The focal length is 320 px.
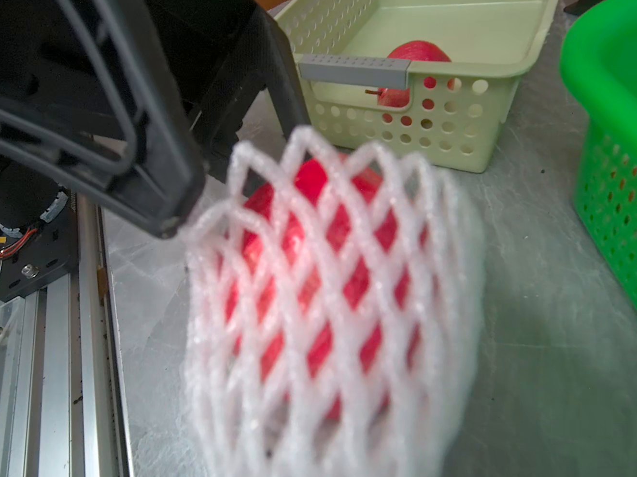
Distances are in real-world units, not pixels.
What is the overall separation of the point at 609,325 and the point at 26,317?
40.7 centimetres

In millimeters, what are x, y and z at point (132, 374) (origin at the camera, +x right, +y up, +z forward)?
(-126, -86, 211)

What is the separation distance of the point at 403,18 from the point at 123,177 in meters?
0.46

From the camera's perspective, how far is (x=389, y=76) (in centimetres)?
20.9

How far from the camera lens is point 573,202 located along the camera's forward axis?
0.708 ft

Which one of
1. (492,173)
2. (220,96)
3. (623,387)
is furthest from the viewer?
(492,173)

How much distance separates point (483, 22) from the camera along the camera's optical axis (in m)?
0.37

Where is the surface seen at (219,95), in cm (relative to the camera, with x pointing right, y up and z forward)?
(-4.2, 5.6, 13.5)

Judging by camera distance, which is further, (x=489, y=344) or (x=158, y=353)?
(x=158, y=353)

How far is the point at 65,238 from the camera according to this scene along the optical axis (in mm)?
294

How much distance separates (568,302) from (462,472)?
0.344 ft

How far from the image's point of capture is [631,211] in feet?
0.52

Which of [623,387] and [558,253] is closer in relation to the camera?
[623,387]

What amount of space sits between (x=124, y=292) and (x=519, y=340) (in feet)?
0.90

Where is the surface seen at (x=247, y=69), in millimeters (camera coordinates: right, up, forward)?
(-29, 63, 128)

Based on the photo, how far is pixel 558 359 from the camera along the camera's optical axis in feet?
0.58

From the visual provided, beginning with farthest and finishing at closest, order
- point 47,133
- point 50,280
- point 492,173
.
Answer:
point 50,280
point 492,173
point 47,133

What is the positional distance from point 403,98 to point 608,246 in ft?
0.47

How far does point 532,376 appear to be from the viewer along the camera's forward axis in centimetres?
17.3

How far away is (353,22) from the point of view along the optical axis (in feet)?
1.34

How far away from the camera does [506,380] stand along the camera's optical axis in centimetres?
17.4

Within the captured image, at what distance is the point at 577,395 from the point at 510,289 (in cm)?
5.6
